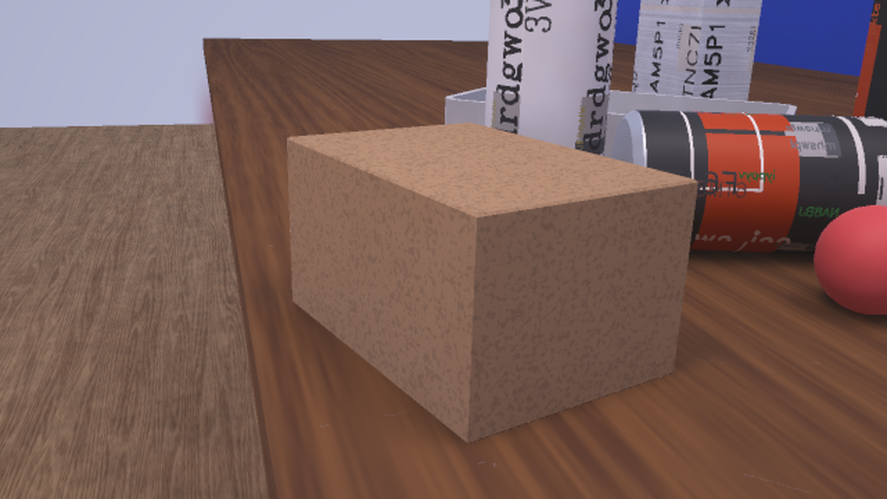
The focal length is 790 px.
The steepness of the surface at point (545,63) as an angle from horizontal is 90°.
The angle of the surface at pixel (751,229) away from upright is 27°.
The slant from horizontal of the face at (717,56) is 90°.
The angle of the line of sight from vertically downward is 72°.
